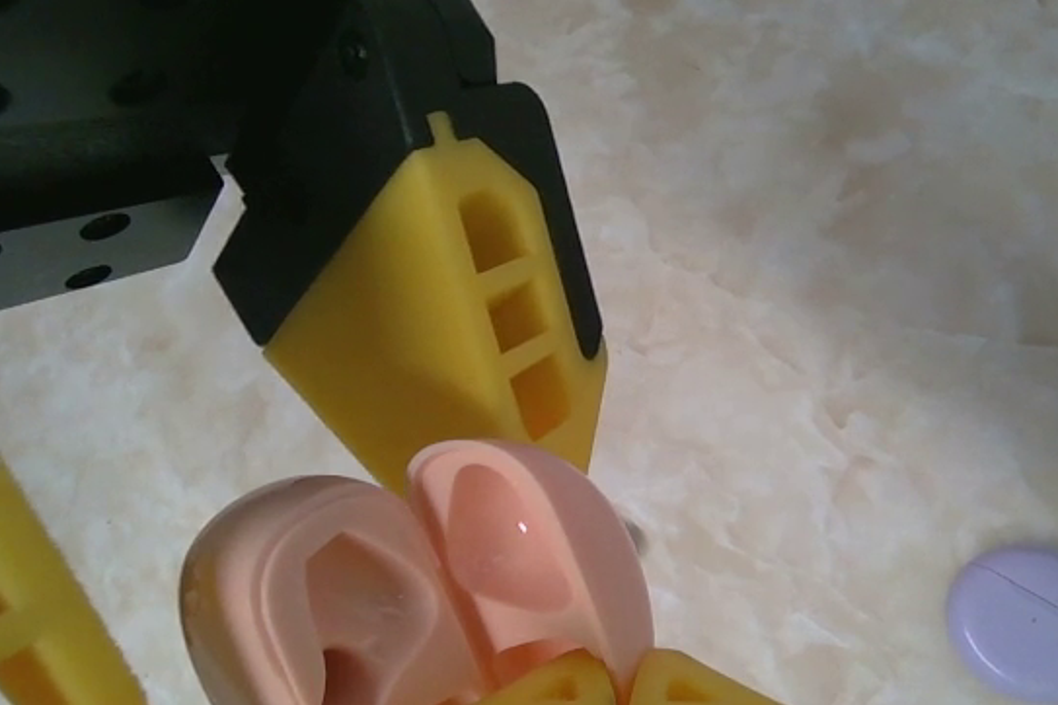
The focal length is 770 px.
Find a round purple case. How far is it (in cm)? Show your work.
Pixel: (1031, 620)
Edges: (1031, 546), (1031, 700)
Size in pixels = 700 - 546 = 154 px
True size ≈ 4.8 cm
Depth = focal length * true size / size in pixels = 770 * 4.8 / 154 = 24.0 cm
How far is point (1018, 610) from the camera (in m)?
0.24
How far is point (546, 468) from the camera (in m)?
0.08
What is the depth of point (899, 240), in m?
0.32
